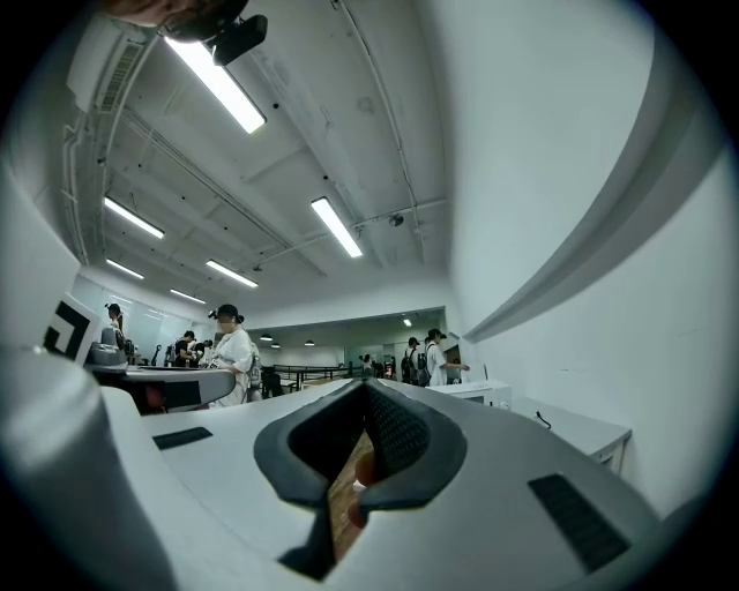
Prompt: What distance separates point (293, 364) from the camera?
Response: 535.0 cm

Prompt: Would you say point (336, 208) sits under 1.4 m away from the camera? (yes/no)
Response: No

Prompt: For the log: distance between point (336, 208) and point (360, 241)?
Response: 79.5 cm

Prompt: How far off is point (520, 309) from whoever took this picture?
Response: 105.6 cm

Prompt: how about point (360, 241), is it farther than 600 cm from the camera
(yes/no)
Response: No

